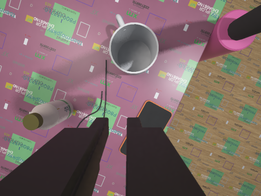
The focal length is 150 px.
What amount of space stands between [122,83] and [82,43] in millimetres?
140

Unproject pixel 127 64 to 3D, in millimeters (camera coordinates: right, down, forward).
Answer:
(-7, -83, 374)

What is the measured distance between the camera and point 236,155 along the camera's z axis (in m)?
1.09

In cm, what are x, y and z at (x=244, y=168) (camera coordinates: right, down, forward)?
(82.9, 51.0, 109.7)

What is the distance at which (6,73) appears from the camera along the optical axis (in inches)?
15.34

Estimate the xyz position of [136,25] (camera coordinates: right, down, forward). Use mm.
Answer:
(11, -129, 269)

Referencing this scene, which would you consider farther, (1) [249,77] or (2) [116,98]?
(1) [249,77]

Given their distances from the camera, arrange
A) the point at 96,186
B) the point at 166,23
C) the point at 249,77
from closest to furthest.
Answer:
1. the point at 166,23
2. the point at 96,186
3. the point at 249,77

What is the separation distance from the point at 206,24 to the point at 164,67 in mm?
139

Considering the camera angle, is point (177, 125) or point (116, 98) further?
point (177, 125)

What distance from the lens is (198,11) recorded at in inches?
14.11

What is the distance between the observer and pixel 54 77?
1.269 feet

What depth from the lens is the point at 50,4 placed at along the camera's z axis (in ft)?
1.20

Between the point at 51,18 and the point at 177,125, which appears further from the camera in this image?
the point at 177,125

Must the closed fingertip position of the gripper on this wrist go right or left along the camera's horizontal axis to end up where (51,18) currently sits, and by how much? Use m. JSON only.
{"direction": "left", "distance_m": 0.180}

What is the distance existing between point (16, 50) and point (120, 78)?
27.3 centimetres

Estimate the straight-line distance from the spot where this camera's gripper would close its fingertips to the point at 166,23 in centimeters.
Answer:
31.0

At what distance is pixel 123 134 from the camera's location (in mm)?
399

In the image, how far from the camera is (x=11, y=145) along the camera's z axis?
1.354 ft

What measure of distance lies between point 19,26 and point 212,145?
4.046 feet

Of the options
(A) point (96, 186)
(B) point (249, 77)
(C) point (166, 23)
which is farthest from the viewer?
(B) point (249, 77)

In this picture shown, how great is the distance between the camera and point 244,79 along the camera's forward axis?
102.3cm

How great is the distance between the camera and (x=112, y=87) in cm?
38.6

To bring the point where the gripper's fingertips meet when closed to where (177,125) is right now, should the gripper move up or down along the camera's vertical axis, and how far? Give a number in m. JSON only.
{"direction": "down", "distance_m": 0.169}

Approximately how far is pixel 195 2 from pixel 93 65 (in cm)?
28.5

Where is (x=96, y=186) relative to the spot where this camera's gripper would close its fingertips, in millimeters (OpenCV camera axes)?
(-81, 217, 264)

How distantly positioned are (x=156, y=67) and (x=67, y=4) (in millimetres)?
264
